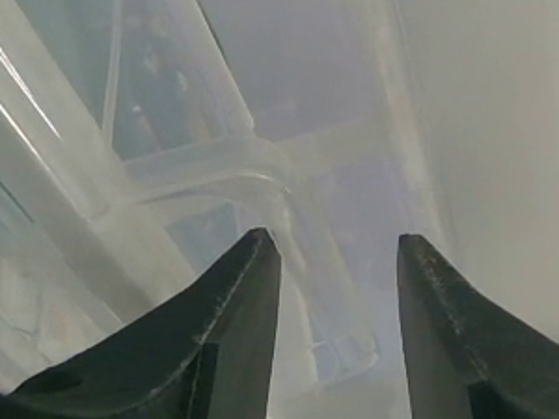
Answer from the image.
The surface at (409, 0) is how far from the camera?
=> 0.120m
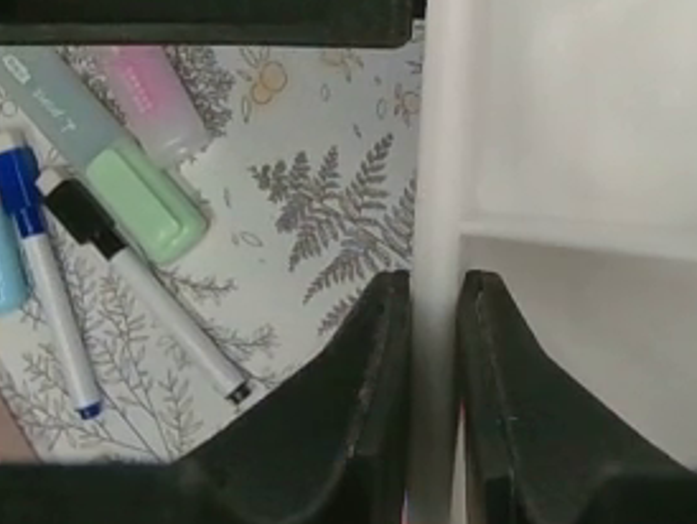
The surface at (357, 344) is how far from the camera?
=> 0.111m
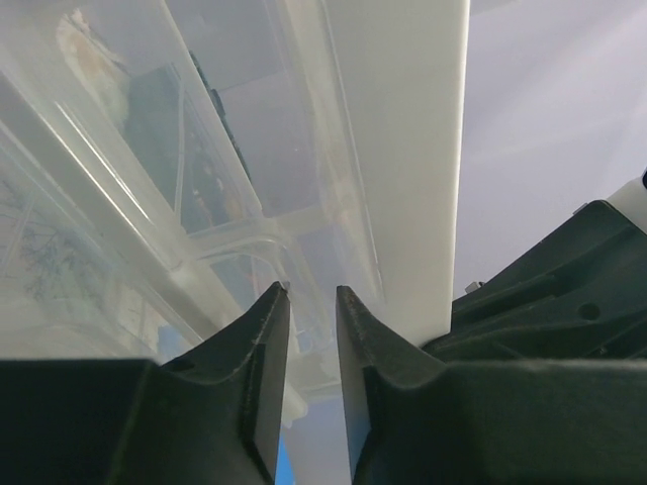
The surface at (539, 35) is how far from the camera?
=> 0.671m
